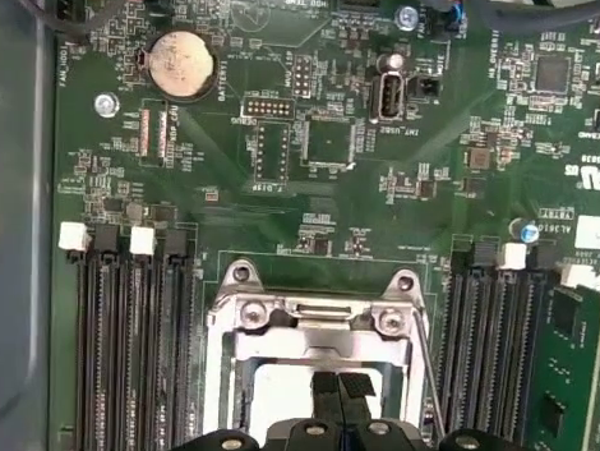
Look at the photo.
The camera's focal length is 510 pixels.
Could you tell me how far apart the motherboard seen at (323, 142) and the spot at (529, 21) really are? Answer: 75 millimetres.
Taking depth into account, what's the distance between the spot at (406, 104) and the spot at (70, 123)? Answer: 110 millimetres.
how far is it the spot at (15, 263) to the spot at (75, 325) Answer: 31 millimetres.
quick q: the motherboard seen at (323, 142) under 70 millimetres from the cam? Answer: No.
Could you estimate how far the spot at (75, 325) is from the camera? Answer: 172 millimetres.
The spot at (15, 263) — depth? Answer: 152 millimetres.
